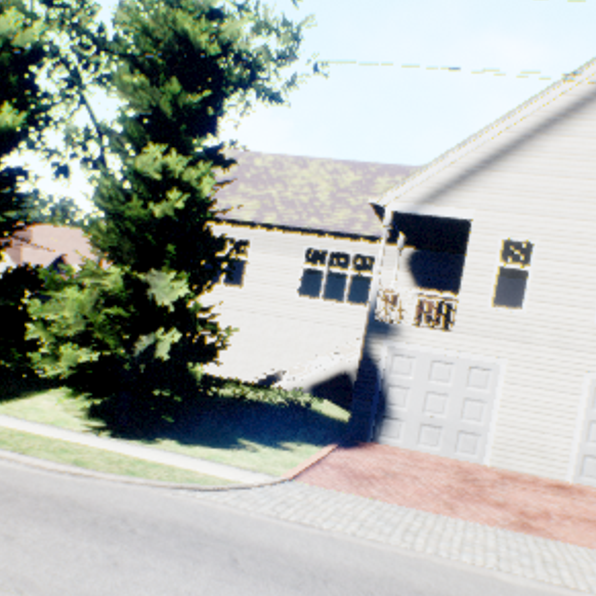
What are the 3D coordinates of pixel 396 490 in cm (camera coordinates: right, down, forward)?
(210, 414, 1357)

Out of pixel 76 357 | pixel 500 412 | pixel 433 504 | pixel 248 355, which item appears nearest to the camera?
pixel 433 504

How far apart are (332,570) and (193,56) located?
11813mm

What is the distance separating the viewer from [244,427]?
16918mm

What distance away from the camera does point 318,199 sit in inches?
1074

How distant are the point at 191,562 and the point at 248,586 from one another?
0.84 m

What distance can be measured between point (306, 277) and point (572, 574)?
2727 centimetres

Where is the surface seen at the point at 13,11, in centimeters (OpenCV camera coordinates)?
(-697, -691, 1717)

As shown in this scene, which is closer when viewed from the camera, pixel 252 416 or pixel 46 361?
pixel 46 361

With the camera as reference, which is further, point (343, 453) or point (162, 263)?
point (343, 453)

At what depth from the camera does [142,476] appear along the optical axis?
10784 millimetres

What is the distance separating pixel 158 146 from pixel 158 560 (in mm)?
9936

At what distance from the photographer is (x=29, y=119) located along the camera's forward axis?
18375 millimetres

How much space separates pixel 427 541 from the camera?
382 inches

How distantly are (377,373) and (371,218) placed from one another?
858 cm

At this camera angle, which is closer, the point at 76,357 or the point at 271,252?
the point at 76,357

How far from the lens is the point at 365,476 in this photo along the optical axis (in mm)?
14452

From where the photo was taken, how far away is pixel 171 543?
763 centimetres

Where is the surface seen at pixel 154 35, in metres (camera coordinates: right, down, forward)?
(-3.23, -5.82, 15.69)

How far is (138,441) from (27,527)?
740 centimetres

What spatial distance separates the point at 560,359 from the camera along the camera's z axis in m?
17.5

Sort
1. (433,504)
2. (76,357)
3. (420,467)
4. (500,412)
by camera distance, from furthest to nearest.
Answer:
(500,412), (420,467), (76,357), (433,504)

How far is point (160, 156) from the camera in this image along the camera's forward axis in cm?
1520
